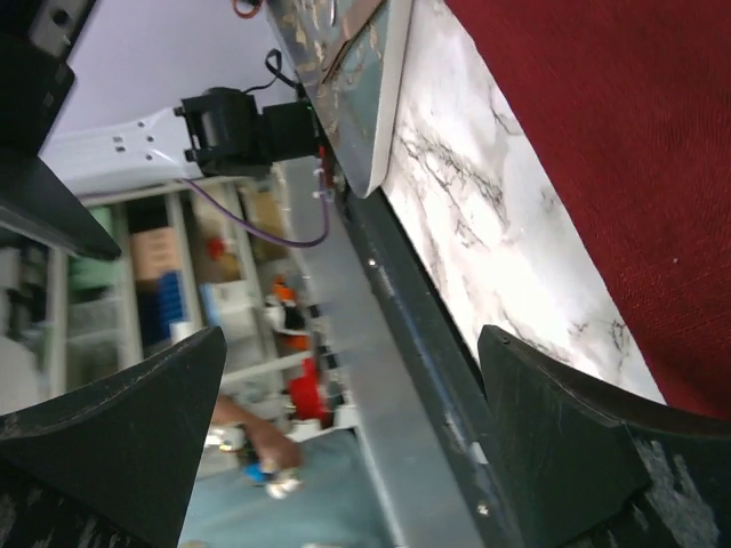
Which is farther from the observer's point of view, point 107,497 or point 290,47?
point 290,47

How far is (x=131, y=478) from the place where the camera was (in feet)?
0.301

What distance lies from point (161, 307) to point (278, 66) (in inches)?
81.87

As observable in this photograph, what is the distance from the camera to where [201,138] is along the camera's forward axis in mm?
455

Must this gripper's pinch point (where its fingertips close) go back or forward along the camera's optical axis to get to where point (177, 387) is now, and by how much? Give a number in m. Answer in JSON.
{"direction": "back", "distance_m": 0.036}

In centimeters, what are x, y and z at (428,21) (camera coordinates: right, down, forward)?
(3.3, -14.1, 24.6)

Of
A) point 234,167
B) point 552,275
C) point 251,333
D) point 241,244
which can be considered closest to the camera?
point 552,275

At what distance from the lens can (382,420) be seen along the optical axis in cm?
61.8

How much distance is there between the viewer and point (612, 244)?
153 millimetres

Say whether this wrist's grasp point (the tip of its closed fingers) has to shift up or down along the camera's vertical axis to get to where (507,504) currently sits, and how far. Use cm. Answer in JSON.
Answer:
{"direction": "down", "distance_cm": 13.7}

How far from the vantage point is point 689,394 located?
134mm

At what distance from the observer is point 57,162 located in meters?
0.423

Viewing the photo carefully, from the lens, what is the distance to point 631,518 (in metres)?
0.066

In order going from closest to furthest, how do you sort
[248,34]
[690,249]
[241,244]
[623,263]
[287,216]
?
[690,249]
[623,263]
[248,34]
[287,216]
[241,244]

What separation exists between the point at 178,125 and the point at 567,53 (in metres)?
0.402

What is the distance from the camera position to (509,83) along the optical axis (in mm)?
179

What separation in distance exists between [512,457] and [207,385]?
0.292 ft

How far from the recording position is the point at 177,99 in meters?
0.740

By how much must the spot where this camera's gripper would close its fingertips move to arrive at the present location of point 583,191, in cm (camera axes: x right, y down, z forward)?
(8.3, -5.0, 1.0)

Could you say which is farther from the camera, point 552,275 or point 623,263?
point 552,275

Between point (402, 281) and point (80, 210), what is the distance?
0.283 metres

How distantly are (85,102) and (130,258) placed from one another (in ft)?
6.530

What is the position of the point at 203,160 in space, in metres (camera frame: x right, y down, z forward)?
(-0.167, -0.117, 0.452)

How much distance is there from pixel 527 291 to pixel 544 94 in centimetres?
9.5

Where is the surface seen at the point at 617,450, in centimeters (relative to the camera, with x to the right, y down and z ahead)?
(3.8, 2.7, 6.8)

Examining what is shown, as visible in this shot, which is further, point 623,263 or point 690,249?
point 623,263

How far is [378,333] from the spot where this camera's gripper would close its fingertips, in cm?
37.4
